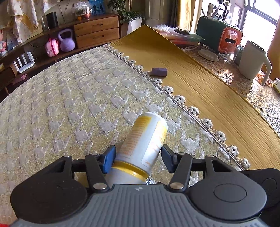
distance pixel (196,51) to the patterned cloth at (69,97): 45 centimetres
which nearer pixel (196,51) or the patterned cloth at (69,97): the patterned cloth at (69,97)
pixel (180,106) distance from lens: 23 centimetres
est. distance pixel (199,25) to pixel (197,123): 46 centimetres
